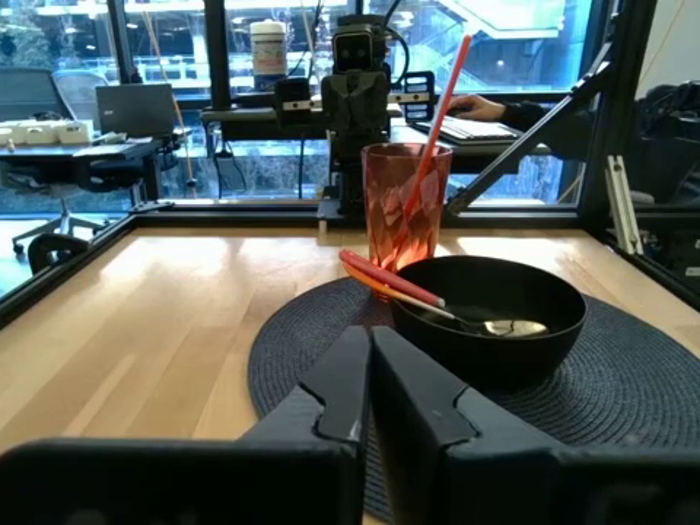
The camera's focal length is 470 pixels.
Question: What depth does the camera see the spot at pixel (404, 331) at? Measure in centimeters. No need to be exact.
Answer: Approx. 40 centimeters

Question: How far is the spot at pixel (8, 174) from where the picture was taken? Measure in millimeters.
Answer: Approx. 2283 millimeters

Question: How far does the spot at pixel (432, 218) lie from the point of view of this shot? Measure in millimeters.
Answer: Approx. 495 millimeters

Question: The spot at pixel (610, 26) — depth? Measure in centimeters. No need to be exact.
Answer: Approx. 65 centimeters

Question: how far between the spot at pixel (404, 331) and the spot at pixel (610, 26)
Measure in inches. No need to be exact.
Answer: Approx. 21 inches

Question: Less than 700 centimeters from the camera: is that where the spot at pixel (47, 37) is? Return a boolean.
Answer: True

